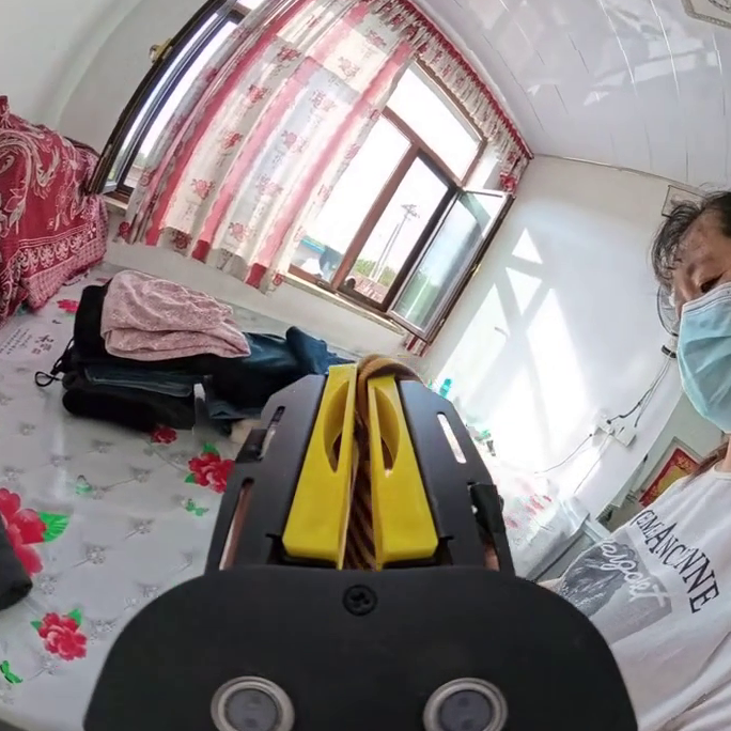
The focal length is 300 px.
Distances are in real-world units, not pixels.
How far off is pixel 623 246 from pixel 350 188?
97.63 inches

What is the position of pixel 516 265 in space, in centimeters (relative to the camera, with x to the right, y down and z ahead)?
(150.9, -99.6, 267.7)

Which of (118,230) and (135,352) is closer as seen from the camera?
(135,352)

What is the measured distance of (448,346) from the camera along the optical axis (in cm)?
311.0

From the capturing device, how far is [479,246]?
110.83 inches

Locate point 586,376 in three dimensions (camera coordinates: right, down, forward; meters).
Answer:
(1.807, 0.090, 2.066)

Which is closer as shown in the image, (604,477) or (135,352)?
(135,352)

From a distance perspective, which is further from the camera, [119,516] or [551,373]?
[551,373]

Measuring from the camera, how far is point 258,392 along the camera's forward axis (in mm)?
862

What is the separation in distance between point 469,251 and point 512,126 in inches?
60.72

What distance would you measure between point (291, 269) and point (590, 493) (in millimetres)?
3036

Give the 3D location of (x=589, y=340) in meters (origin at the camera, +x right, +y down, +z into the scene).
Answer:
(1.869, -0.211, 2.091)

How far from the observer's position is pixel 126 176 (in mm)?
1458

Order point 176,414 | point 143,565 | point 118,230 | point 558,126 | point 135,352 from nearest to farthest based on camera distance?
point 143,565 → point 135,352 → point 176,414 → point 118,230 → point 558,126

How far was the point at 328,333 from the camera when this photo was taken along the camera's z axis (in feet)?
8.86

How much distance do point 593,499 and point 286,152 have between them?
3458mm

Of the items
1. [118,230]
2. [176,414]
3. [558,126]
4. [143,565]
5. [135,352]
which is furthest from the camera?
[558,126]

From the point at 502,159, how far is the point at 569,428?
279.8 cm

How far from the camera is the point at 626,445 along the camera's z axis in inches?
67.15

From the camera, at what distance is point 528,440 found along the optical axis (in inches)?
91.56

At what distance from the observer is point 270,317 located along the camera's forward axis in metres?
2.29

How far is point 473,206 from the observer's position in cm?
288.8

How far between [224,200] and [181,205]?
296mm
